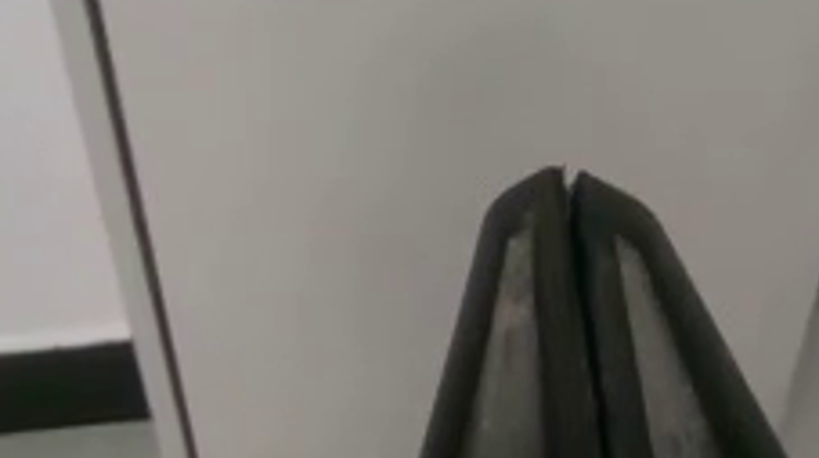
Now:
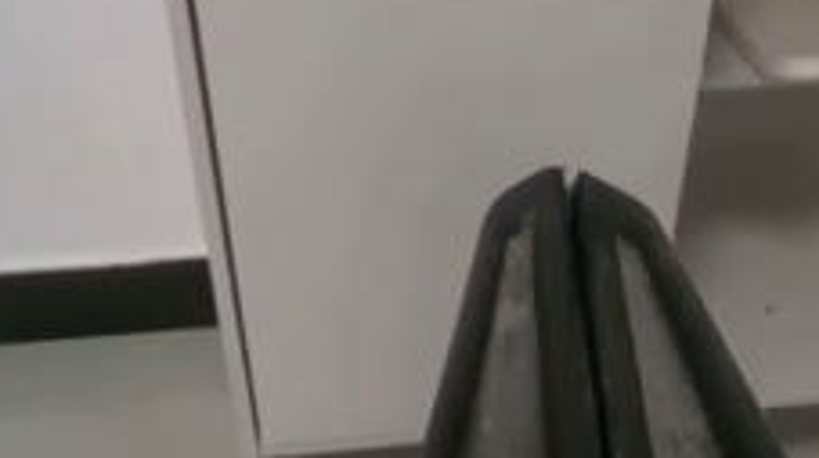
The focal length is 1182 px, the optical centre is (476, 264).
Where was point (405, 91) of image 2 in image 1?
[431, 166]
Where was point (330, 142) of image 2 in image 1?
[319, 239]
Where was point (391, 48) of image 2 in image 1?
[410, 104]
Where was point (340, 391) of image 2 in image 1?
out of view
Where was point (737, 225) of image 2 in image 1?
out of view
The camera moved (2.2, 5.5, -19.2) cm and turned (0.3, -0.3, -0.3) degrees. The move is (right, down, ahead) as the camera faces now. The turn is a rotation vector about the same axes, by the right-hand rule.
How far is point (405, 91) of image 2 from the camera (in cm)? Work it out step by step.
Same point in image 1: (431, 166)
Lens distortion: small
Corrected for the turn = (431, 166) rotated by (-0.3, 0.3, 0.3) degrees = (438, 172)
Parallax in y = 172 - 91 = 81 px
Pixels from centre = 172 - 264 = -92 px
Depth = (focal length · move down - pixels from centre · move ahead) / parallax = (1182 · 5.5 - (-92) · (-19.2)) / 81 = (6501 - 1766.4) / 81 = 4734.6 / 81 = 58.5 cm
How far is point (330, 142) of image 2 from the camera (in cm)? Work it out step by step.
Same point in image 1: (319, 239)
Lens distortion: small
Corrected for the turn = (319, 239) rotated by (-0.3, 0.3, 0.3) degrees = (325, 244)
Parallax in y = 244 - 142 = 102 px
Pixels from centre = 244 - 264 = -20 px
Depth = (focal length · move down - pixels from centre · move ahead) / parallax = (1182 · 5.5 - (-20) · (-19.2)) / 102 = (6501 - 384) / 102 = 6117 / 102 = 60.0 cm
